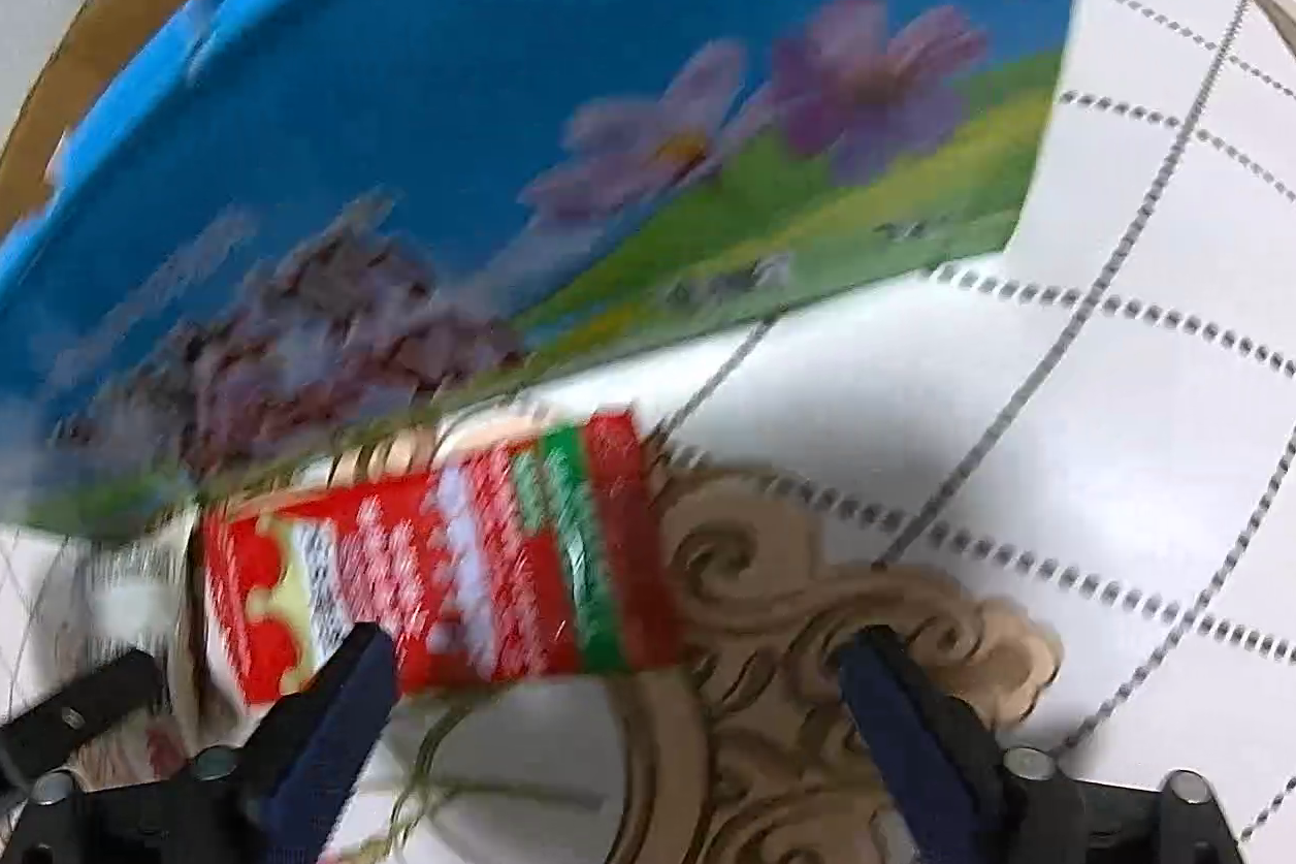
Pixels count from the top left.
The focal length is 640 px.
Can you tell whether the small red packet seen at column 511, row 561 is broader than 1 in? yes
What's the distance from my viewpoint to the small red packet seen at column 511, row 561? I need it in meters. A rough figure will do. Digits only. 0.14
